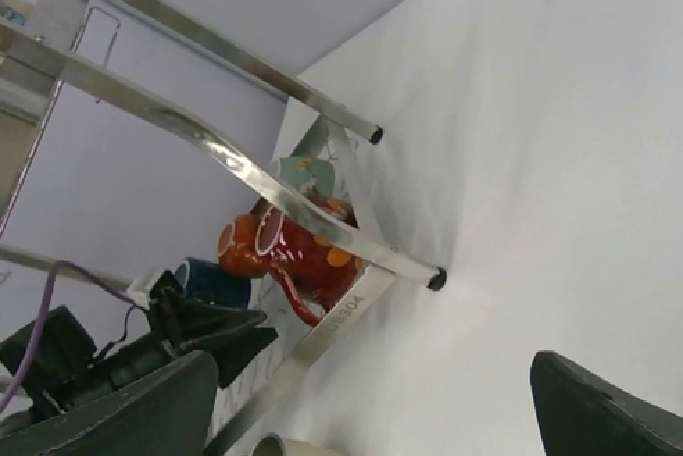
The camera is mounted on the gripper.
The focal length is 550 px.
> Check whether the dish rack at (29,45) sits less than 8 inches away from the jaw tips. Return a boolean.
false
